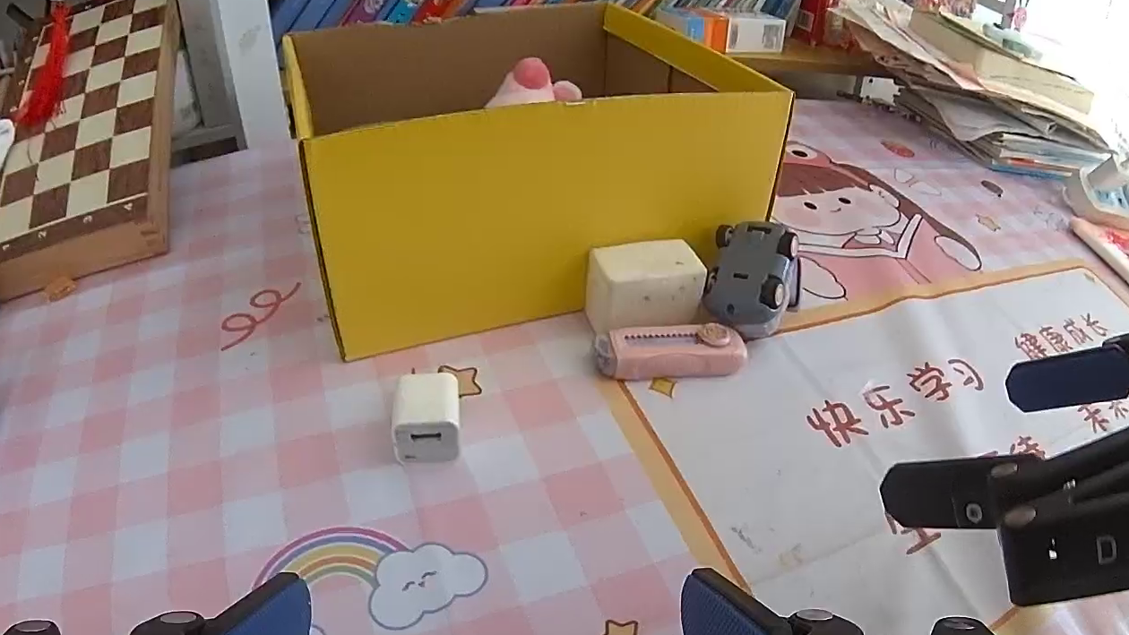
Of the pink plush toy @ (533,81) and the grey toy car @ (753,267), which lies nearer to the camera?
It's the grey toy car.

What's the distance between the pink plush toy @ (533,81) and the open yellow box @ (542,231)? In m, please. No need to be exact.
My estimate is 0.15 m.

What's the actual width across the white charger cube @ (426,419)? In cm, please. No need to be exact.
Around 3 cm, I'd say.

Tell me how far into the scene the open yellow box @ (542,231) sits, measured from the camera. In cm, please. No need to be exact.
Estimated at 30 cm.

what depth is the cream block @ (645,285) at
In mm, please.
Depth: 306 mm.

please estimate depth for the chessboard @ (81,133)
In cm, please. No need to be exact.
38 cm.

